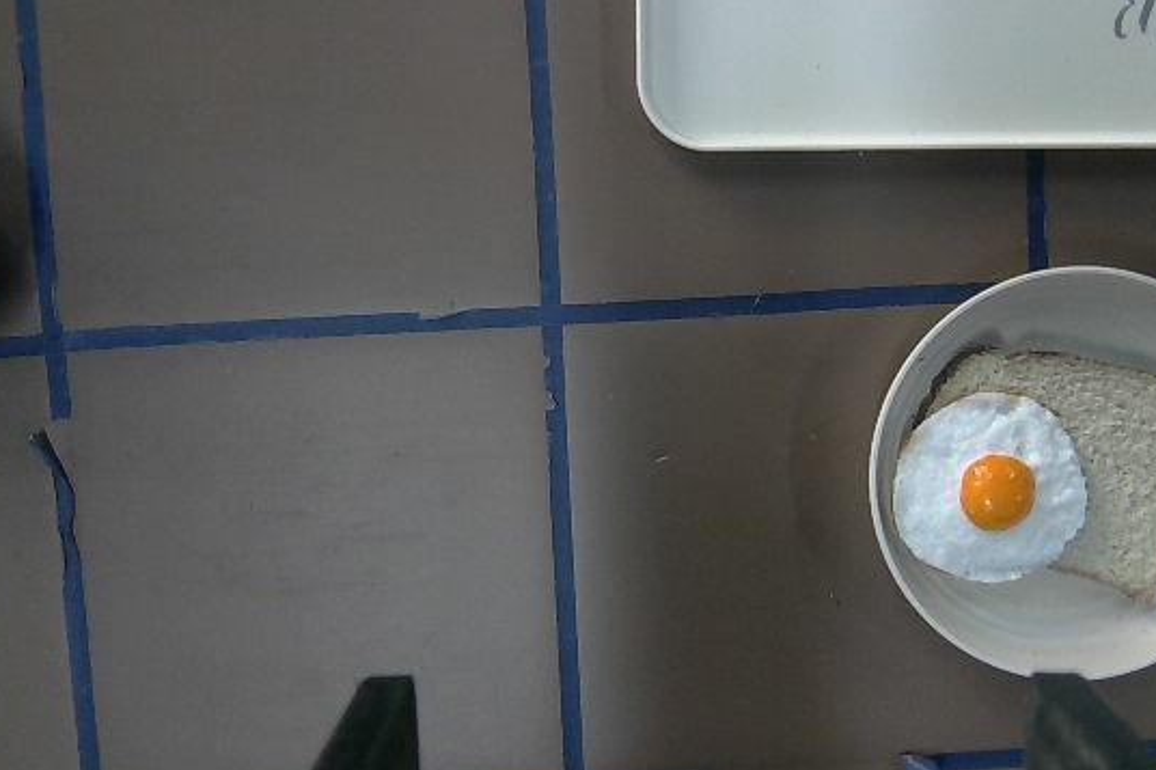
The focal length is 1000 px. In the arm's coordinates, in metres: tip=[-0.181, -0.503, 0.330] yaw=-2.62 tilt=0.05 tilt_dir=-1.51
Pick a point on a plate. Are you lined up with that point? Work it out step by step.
Plate: at (1049, 620)
Spot straight below the gripper: (646, 417)
Offset right in the image ≈ 0.199 m
Offset up in the image ≈ -0.104 m
Image right, in the arm's axes = (cos(yaw), sin(yaw)) = (cos(-2.62), sin(-2.62)) = (-0.867, -0.498)
Image up, in the arm's axes = (-sin(yaw), cos(yaw)) = (0.498, -0.867)
Move = offset right · image right + offset up · image up = 0.199 · (-0.867, -0.498) + (-0.104) · (0.498, -0.867) = (-0.224, -0.009) m
Target = tip + move = (-0.181, -0.503) + (-0.224, -0.009) = (-0.405, -0.512) m
Length of the move = √((-0.224)² + (-0.009)²) = 0.224 m
Lined up (within 0.02 m)? 0.224 ≥ 0.02, so no
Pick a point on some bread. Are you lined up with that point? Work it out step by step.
Bread: at (1139, 425)
Spot straight below the gripper: (646, 417)
Offset right in the image ≈ 0.237 m
Offset up in the image ≈ -0.005 m
Image right, in the arm's axes = (cos(yaw), sin(yaw)) = (cos(-2.62), sin(-2.62)) = (-0.867, -0.498)
Image up, in the arm's axes = (-sin(yaw), cos(yaw)) = (0.498, -0.867)
Move = offset right · image right + offset up · image up = 0.237 · (-0.867, -0.498) + (-0.005) · (0.498, -0.867) = (-0.208, -0.114) m
Target = tip + move = (-0.181, -0.503) + (-0.208, -0.114) = (-0.389, -0.617) m
Length of the move = √((-0.208)² + (-0.114)²) = 0.237 m
Lined up (within 0.02 m)? 0.237 ≥ 0.02, so no
